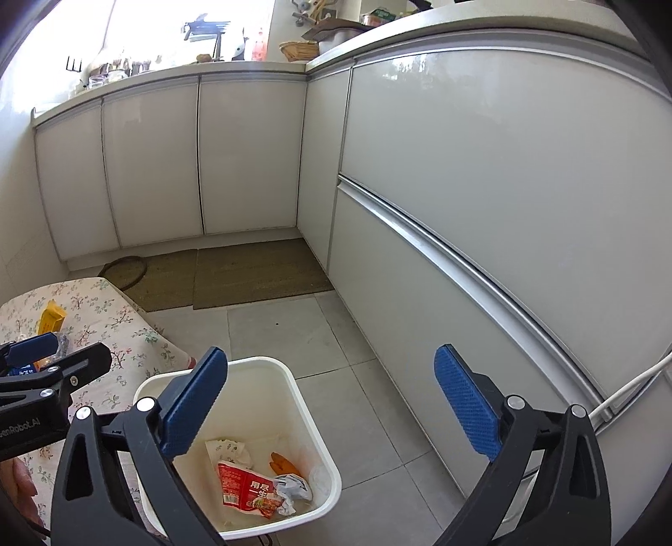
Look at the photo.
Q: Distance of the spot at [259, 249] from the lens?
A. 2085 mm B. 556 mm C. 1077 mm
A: C. 1077 mm
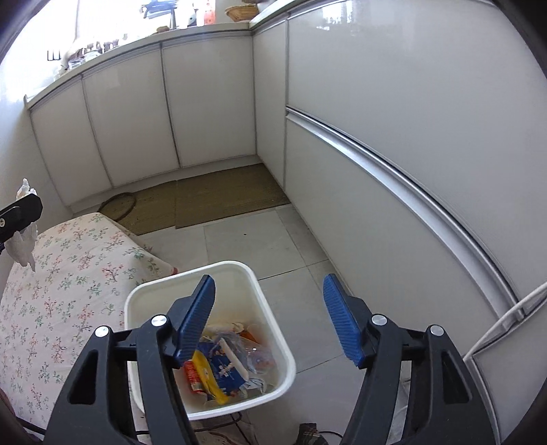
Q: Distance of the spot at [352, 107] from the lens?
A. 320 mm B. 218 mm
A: A. 320 mm
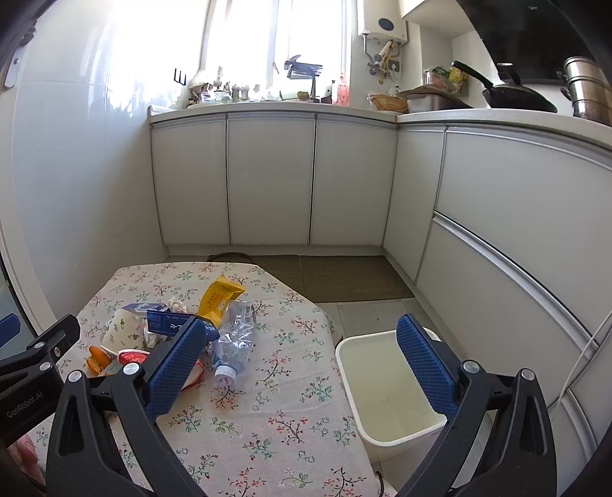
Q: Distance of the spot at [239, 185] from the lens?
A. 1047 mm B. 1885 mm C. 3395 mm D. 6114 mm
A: A. 1047 mm
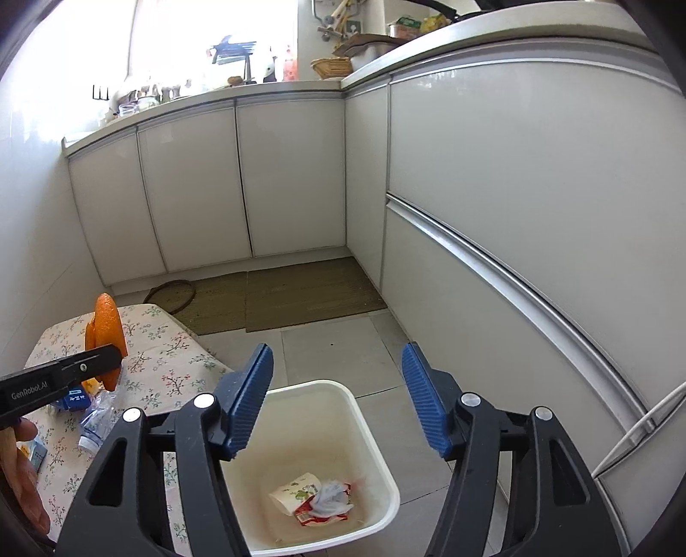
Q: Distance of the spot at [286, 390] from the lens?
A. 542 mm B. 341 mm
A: B. 341 mm
